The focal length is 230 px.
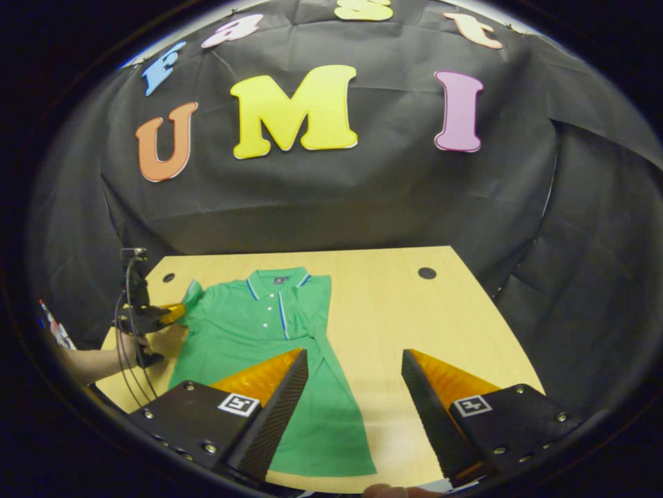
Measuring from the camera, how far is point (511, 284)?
65.4 centimetres

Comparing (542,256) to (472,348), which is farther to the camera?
(542,256)

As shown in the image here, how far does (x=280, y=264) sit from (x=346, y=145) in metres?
0.411

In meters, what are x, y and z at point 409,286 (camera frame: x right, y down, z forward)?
(0.183, 0.101, 0.490)

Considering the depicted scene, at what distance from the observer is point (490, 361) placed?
260mm

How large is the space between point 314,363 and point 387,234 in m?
0.456

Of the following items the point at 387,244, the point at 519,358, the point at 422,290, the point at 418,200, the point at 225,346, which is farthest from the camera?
the point at 387,244

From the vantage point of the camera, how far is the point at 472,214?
1.817 ft

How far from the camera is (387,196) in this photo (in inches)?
22.18

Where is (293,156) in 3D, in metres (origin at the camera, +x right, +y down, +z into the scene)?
(-0.101, -0.267, 0.514)

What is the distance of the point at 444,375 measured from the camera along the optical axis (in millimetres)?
90

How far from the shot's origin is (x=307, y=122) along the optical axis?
462mm

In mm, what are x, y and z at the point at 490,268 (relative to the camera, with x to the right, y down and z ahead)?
(579, 79, 648)

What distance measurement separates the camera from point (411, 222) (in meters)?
0.605

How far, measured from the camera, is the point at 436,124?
42.8 cm

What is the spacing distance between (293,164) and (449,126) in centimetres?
42.2

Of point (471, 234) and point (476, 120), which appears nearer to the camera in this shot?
point (476, 120)

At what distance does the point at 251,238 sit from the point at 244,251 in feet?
0.209

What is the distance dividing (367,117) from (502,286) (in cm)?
86.8

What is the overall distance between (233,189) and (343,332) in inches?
19.96

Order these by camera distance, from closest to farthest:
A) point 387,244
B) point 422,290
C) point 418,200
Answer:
point 422,290
point 418,200
point 387,244

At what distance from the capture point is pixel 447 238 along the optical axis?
2.033 ft

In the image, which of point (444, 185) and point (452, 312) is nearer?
point (452, 312)
